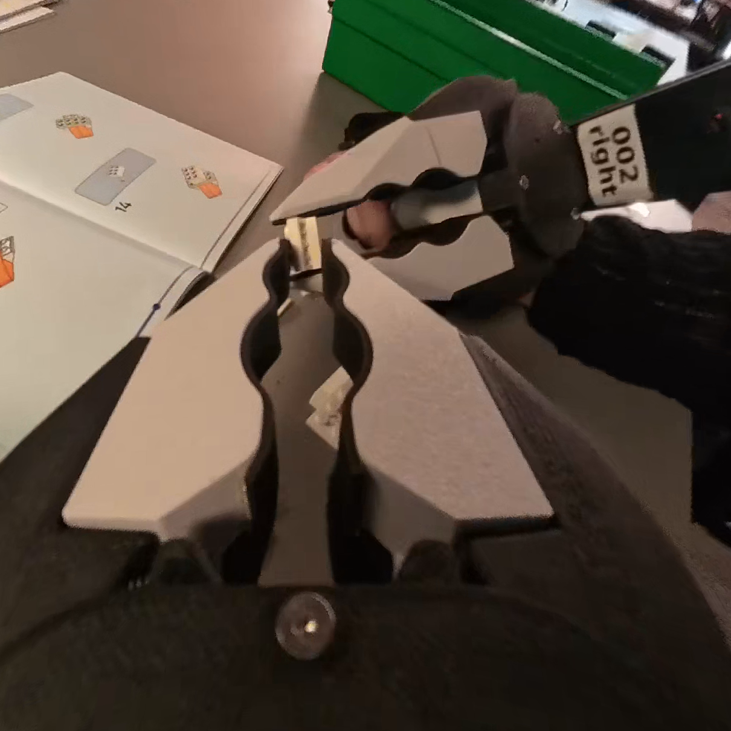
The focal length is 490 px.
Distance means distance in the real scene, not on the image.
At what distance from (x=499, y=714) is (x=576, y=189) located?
22.7 centimetres

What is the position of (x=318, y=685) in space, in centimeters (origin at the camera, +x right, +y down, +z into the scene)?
(-0.5, 2.9, 5.1)

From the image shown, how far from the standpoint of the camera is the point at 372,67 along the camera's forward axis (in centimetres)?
42.5

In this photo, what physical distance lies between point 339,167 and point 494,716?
14.3 centimetres

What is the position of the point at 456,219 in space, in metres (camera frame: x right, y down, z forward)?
(0.035, -0.061, 0.195)

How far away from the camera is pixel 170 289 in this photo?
0.207m

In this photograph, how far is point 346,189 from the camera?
0.150 meters

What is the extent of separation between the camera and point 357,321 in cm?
10.1

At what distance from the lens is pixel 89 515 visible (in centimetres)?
6.4

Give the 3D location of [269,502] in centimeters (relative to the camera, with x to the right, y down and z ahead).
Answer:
(-3.8, 4.9, 19.0)

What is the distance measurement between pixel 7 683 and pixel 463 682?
0.043 metres

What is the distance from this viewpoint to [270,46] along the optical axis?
0.445 meters

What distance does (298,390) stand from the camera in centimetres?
22.6

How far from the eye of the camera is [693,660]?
61 mm

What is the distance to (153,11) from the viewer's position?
402 millimetres

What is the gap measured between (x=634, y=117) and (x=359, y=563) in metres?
0.207
